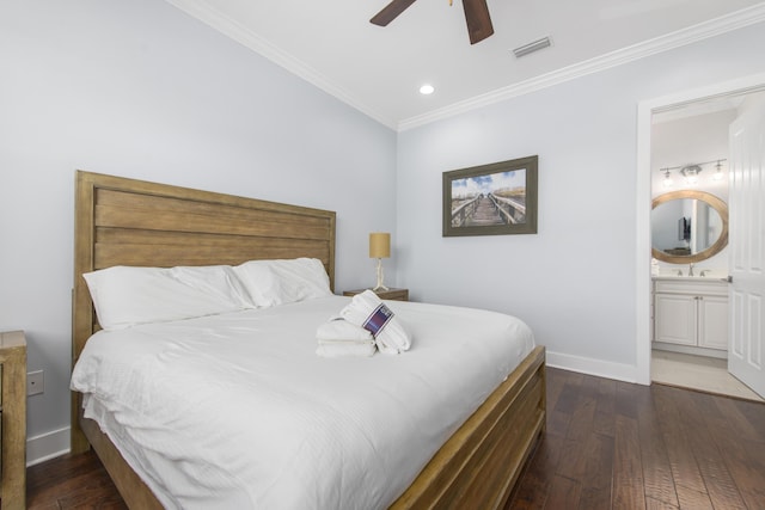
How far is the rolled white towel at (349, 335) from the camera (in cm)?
123.3
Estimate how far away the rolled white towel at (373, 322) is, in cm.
128.7
